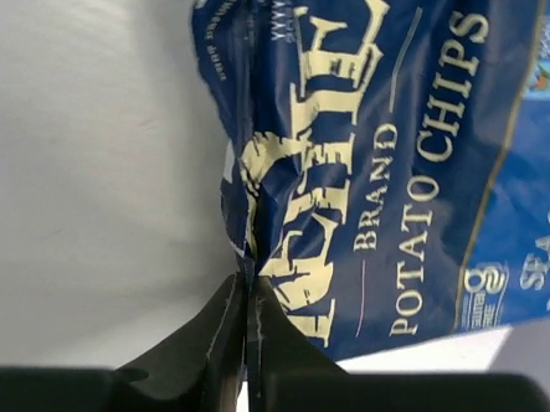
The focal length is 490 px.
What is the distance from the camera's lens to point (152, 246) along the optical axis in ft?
0.449

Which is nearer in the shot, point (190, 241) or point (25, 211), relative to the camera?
point (25, 211)

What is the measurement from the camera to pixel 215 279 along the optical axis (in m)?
0.152

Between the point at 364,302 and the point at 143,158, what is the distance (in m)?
0.078

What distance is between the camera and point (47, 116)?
0.364 ft

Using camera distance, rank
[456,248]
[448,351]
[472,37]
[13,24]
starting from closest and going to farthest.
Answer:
[13,24]
[472,37]
[456,248]
[448,351]

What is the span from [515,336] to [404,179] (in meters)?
0.229

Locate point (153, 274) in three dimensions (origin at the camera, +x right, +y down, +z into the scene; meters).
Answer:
(-0.036, 0.020, 0.141)

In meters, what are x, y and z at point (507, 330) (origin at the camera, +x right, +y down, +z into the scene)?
(0.125, 0.067, 0.260)

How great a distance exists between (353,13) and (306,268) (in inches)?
2.59

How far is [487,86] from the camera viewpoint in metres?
0.128

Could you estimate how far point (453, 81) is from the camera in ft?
0.425

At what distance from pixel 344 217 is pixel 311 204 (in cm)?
1.3

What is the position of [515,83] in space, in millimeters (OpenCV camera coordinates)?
(63, -32, 129)

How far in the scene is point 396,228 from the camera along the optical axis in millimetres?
144

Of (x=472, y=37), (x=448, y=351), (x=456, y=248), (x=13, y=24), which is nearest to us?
(x=13, y=24)

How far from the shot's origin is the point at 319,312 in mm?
143

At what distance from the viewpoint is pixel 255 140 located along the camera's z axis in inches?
4.39

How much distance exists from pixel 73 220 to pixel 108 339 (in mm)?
41

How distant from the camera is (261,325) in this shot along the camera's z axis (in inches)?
3.95

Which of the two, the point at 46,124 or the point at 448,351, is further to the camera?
the point at 448,351

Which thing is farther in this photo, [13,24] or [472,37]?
[472,37]

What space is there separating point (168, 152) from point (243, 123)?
29 millimetres
